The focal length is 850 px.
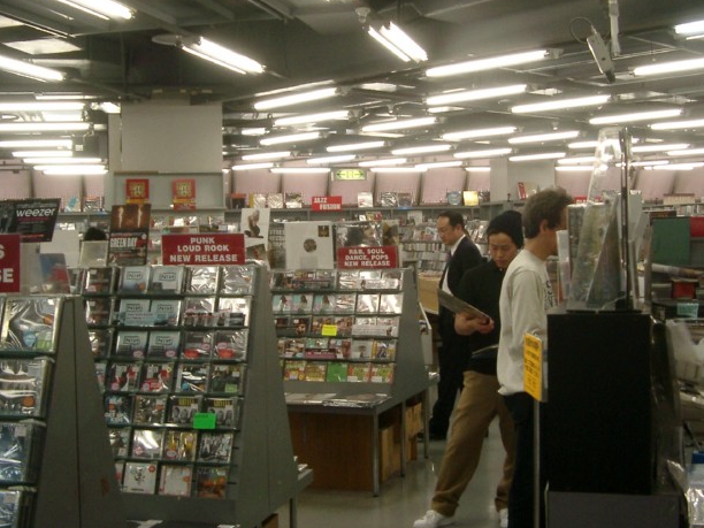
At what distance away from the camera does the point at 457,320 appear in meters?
5.33

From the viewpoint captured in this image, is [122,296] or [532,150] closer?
[122,296]

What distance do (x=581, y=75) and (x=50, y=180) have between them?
55.3ft

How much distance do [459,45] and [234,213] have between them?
8.92 metres

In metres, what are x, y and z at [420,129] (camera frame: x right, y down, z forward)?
(1.33, -2.62, 16.61)

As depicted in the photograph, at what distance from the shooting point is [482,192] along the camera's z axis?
21.6 metres

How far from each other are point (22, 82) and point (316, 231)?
5.48 meters

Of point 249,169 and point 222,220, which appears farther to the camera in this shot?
point 249,169

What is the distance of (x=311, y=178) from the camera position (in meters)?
25.5

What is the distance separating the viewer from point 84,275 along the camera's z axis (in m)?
4.72

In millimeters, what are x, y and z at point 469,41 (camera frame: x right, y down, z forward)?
(1191, -2242, 8633)

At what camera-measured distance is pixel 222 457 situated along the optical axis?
4.21 m

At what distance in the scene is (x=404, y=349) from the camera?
6458 mm

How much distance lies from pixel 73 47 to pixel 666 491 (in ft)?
27.4

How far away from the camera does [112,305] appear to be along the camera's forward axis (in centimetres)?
459

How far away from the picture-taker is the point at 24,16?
24.0 ft

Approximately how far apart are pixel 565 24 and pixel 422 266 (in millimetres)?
10222

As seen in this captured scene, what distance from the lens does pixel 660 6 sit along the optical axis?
7.18 m

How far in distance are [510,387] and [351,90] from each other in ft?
22.9

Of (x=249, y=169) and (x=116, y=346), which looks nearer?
(x=116, y=346)

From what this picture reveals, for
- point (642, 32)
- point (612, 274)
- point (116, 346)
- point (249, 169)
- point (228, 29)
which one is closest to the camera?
point (612, 274)

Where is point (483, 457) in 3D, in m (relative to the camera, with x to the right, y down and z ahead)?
(1.07, 1.57, 6.97)

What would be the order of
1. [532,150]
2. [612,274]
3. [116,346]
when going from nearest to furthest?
[612,274], [116,346], [532,150]
